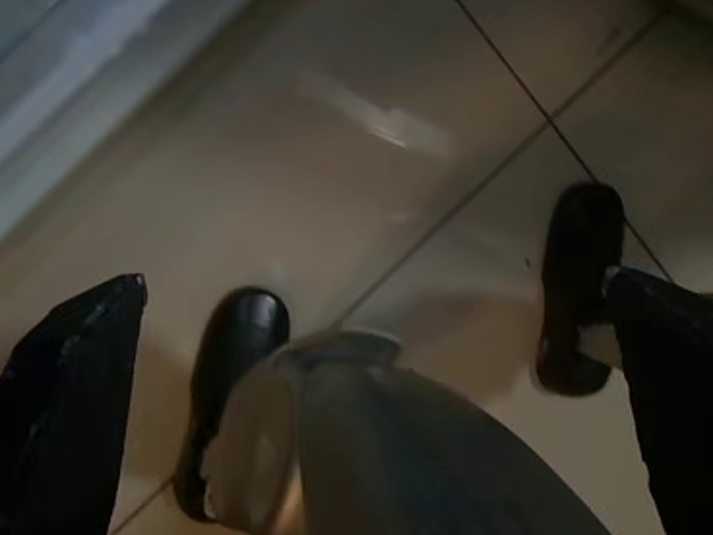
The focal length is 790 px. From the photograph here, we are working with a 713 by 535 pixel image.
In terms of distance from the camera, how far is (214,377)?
595mm

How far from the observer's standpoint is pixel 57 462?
0.256 feet

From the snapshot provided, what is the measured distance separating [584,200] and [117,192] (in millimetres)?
372

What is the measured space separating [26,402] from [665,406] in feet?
0.236

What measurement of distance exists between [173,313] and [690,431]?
543 mm

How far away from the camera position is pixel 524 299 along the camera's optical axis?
2.160 feet

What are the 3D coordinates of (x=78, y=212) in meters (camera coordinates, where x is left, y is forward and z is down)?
(0.206, 0.579, -0.041)

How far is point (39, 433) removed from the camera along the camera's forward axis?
0.075 metres

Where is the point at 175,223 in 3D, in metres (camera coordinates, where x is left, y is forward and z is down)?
(0.137, 0.597, -0.034)

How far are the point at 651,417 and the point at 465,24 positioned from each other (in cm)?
56.9

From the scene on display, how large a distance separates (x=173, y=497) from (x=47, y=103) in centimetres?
41.8

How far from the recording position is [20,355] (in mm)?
86

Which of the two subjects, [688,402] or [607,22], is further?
[607,22]

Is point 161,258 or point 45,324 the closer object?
point 45,324

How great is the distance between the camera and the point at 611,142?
0.657 meters

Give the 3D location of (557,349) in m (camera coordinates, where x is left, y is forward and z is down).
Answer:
(-0.163, 0.646, 0.066)

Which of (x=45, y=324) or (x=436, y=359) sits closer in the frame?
(x=45, y=324)

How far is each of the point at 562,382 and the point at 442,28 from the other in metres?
0.303

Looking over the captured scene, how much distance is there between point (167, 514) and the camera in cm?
61.5

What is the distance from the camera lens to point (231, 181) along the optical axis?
1.984 ft

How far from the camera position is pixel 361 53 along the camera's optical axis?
61.2 cm
